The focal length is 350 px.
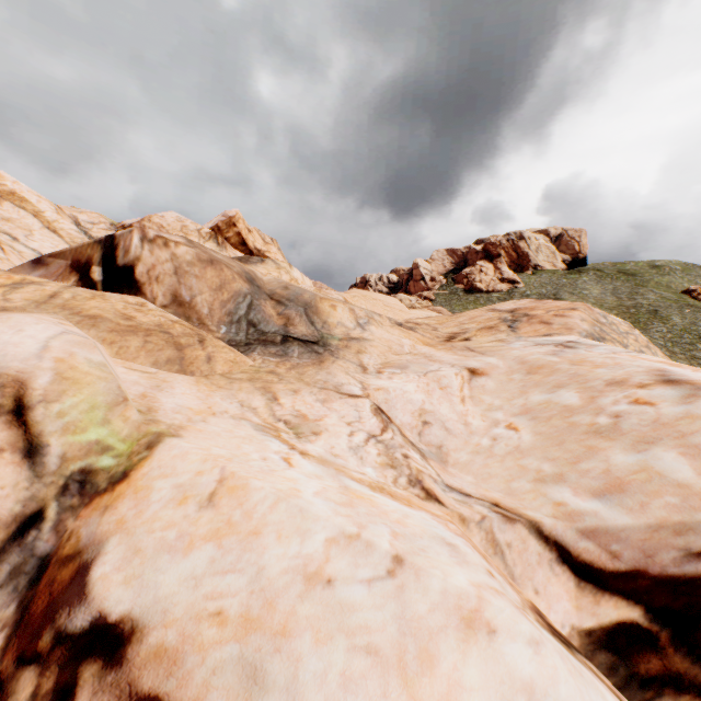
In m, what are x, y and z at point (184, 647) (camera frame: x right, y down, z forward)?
(-1.38, 2.47, 2.91)

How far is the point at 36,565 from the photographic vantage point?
383cm

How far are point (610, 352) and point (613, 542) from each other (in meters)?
6.42

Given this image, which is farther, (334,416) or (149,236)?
(149,236)

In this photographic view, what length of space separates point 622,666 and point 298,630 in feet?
15.1

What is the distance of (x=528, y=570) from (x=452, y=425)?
3.60 m

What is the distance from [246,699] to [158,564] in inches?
61.5

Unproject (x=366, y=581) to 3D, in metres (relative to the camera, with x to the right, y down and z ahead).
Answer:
(0.14, 2.05, 3.12)

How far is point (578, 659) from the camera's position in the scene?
3.25 metres

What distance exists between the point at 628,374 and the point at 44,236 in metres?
24.1

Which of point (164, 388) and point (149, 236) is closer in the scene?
point (164, 388)

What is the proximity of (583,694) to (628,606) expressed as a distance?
10.1 ft

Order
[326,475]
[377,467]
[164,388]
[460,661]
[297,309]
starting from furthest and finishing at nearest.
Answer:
[297,309] > [164,388] > [377,467] > [326,475] > [460,661]

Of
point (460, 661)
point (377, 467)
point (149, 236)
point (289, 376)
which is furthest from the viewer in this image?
point (149, 236)

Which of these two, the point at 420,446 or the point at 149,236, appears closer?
the point at 420,446

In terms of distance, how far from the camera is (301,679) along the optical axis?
2619 mm

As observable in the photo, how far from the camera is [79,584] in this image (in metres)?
3.47

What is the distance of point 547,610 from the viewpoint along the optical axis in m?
4.82

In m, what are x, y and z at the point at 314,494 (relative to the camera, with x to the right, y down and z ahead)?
(-0.44, 1.77, 4.30)

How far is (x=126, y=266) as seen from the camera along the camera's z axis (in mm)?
9945

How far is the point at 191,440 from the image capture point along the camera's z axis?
5184 mm

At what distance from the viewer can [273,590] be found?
316 cm

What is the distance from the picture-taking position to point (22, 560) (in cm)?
378
